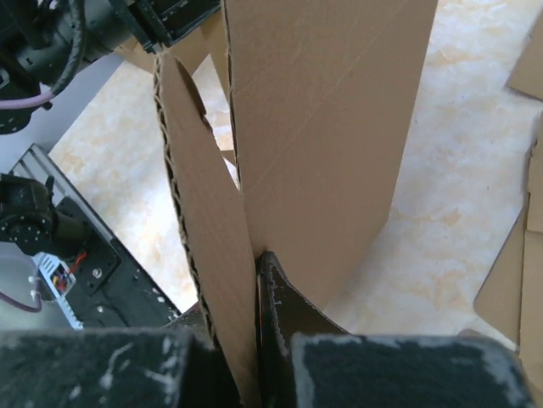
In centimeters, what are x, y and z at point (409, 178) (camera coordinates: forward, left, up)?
(41.3, -15.5, 2.9)

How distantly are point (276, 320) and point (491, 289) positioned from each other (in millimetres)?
333

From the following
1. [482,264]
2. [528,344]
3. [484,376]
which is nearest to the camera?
[484,376]

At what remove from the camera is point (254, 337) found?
3.40 inches

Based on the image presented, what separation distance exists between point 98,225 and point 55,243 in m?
0.076

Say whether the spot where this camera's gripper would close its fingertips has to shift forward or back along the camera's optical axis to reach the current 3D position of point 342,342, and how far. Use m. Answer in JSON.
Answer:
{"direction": "back", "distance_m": 0.116}

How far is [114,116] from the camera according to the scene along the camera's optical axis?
0.680 m

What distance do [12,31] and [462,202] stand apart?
45.2cm

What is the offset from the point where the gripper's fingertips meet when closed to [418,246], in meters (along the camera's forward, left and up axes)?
(0.234, -0.159, -0.022)

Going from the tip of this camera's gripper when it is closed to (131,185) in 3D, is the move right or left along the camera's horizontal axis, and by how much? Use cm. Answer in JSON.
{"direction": "left", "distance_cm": 22.2}

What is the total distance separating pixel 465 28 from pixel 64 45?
45.3 centimetres

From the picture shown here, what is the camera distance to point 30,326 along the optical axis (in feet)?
1.835

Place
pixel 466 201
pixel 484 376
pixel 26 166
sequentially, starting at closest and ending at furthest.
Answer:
pixel 484 376
pixel 466 201
pixel 26 166

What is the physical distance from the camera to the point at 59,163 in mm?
695

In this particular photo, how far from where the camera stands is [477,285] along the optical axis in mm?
348

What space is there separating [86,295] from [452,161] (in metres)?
0.520

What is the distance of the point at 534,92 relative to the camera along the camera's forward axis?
0.384 meters

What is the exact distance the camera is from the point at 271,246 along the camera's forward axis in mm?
151

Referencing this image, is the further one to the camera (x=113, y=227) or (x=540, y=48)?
(x=113, y=227)

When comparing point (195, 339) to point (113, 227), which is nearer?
point (195, 339)

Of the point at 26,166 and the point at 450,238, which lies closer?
the point at 450,238

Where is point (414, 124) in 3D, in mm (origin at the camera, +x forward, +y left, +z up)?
(435, -169, 94)

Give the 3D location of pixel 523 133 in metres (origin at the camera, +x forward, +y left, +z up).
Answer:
(0.382, -0.263, 0.073)

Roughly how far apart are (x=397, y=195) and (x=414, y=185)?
2.1cm

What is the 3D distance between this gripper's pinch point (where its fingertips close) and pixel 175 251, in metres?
0.382

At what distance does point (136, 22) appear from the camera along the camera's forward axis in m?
0.330

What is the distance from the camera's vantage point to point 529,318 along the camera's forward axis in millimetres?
315
